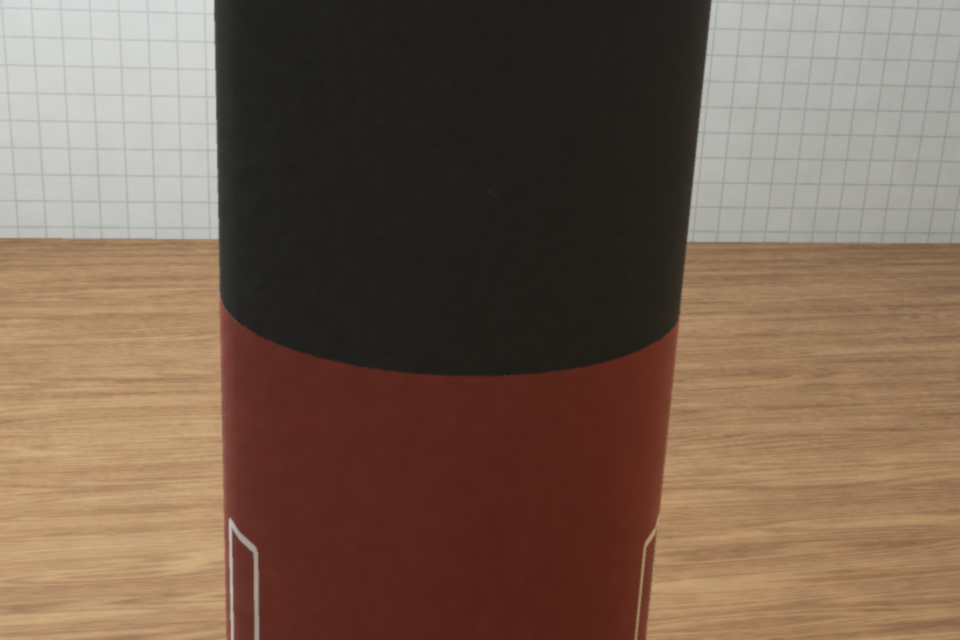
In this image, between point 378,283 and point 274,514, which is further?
point 274,514

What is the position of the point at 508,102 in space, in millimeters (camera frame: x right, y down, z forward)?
(4, -33, 204)

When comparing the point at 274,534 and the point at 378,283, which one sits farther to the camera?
the point at 274,534

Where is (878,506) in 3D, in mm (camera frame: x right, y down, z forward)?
(555, 260, 1871)

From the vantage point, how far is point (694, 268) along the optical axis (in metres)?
2.89

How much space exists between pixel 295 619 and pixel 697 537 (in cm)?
156.9

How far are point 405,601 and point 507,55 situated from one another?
0.314 ft

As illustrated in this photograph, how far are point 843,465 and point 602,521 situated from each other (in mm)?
1835

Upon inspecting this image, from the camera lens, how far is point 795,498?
6.174 ft

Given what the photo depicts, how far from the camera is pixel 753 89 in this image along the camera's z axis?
9.774ft

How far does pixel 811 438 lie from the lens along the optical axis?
207.7 cm

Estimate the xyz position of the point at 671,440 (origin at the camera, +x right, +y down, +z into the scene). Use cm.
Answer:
(29.2, 18.4, 204.6)

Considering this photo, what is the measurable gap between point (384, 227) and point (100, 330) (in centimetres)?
225.9

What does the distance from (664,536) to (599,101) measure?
159.9cm

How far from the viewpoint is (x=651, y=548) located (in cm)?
26.1

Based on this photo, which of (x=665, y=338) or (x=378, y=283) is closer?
(x=378, y=283)

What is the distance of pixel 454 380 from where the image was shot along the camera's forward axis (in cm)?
21.9

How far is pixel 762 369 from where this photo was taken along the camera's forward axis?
234.4 centimetres

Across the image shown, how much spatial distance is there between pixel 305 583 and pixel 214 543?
1.50 metres

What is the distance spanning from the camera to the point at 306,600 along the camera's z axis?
0.24 metres

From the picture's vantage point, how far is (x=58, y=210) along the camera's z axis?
2.86 m
